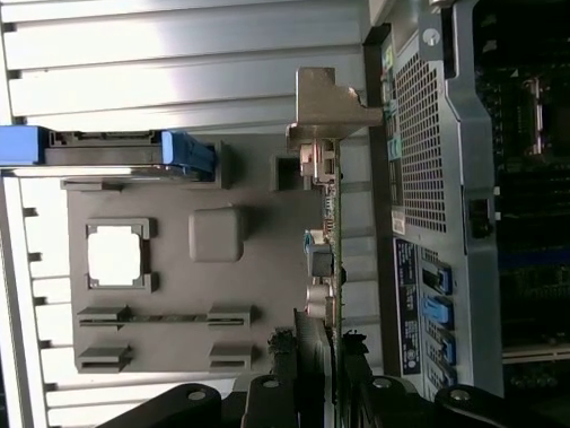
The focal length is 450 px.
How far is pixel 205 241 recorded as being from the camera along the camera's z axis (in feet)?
0.808

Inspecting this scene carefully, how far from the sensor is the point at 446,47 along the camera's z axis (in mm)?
234

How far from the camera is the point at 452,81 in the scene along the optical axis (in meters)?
0.233

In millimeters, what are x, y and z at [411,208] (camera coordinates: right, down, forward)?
(90, -4, 315)

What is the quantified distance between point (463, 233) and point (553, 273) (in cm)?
20.8

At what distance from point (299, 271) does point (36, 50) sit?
0.300m

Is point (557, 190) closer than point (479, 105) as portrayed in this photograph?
No

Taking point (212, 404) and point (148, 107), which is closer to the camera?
point (212, 404)

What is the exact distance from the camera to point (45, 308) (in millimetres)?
399

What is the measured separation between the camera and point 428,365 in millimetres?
366

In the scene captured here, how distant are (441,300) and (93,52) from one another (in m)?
0.347

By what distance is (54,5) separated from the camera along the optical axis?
0.387 meters

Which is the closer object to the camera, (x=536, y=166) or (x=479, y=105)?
(x=479, y=105)

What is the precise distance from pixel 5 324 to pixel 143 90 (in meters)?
0.243

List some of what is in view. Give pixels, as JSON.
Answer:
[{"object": "gpu", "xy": [322, 273]}]

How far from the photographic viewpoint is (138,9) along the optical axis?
0.386m

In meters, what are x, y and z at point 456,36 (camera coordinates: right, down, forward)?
(0.090, -0.093, 0.232)

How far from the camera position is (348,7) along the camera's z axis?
38.1 cm
